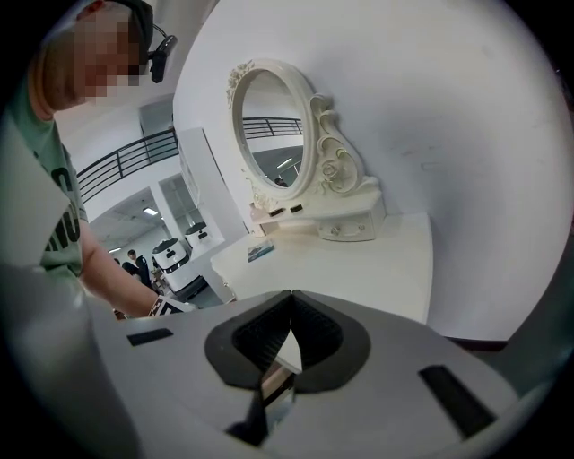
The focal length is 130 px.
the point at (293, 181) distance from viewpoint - 56.2cm
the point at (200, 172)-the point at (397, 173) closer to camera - the point at (397, 173)
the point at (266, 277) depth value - 35.3cm
